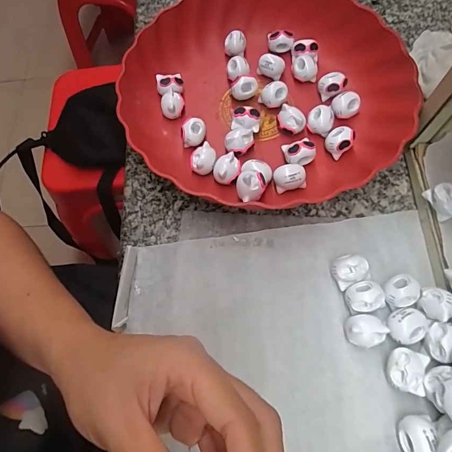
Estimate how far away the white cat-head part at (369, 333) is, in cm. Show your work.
Edges: (344, 331), (388, 331)
True span ~ 3.0 cm
Span in the image = 388 - 344 = 44 px
Focal length ~ 360 px
Depth = focal length * true span / span in the image = 360 * 3.0 / 44 = 24.5 cm
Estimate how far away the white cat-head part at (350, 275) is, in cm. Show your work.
Edges: (333, 279), (367, 261)
True span ~ 2.8 cm
Span in the image = sqrt((367 - 333)**2 + (279 - 261)**2) = 38 px
Depth = focal length * true span / span in the image = 360 * 2.8 / 38 = 26.5 cm
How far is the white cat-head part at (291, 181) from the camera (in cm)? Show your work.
Edges: (273, 178), (306, 178)
True span ~ 2.8 cm
Span in the image = 306 - 273 = 33 px
Depth = focal length * true span / span in the image = 360 * 2.8 / 33 = 30.5 cm
